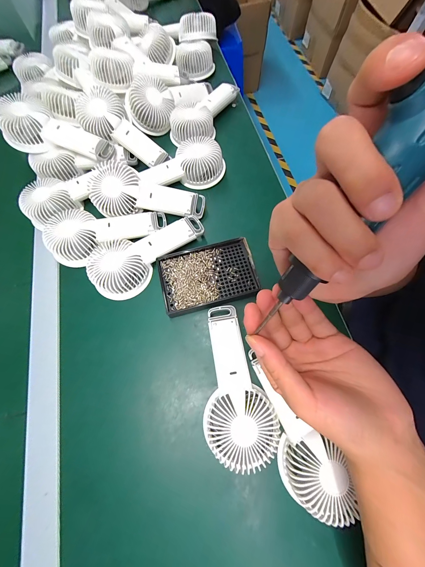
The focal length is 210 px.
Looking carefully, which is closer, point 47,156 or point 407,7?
point 47,156

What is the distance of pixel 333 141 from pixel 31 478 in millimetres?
425

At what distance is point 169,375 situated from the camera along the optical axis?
287 mm

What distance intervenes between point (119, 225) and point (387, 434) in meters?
0.38

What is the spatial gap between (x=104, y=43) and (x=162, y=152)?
0.909 feet

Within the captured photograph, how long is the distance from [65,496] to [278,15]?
276.9cm

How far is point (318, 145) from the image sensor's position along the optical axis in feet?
0.34

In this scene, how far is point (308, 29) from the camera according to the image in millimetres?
1469

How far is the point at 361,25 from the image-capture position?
3.491ft

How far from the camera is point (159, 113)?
395 mm

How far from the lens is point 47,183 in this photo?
0.36 metres

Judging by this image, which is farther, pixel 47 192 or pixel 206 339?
pixel 47 192

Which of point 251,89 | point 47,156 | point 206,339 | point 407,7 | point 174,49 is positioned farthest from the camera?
point 251,89

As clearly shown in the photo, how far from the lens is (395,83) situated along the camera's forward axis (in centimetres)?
8.6

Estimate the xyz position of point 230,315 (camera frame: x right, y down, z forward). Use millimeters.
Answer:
(24, 43, 288)

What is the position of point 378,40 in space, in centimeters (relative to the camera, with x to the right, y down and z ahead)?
(82.8, -121.3, 107.3)

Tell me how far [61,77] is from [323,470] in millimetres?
752

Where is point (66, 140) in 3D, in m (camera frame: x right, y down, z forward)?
(-0.239, -0.235, 0.352)

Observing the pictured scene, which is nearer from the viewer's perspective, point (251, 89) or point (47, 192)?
point (47, 192)

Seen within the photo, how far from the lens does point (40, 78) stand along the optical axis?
17.74 inches

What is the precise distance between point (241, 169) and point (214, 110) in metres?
0.13

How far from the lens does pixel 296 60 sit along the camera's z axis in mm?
1528

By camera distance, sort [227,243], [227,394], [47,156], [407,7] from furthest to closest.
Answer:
[407,7], [47,156], [227,243], [227,394]
